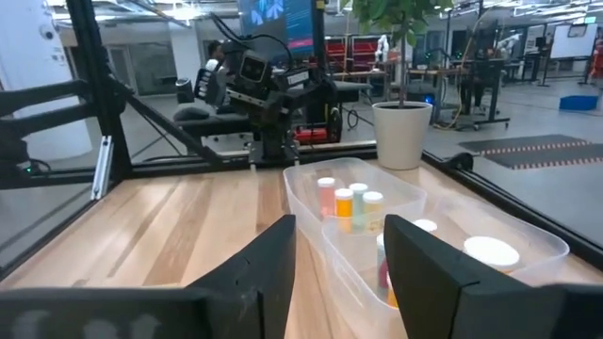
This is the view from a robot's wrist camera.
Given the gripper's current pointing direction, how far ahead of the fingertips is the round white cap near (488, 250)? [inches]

about 5.8 in

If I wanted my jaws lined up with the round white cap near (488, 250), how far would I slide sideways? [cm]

16.5 cm to the right

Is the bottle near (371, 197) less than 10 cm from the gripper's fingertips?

no

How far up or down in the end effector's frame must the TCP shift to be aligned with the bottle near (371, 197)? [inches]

5.1 in down

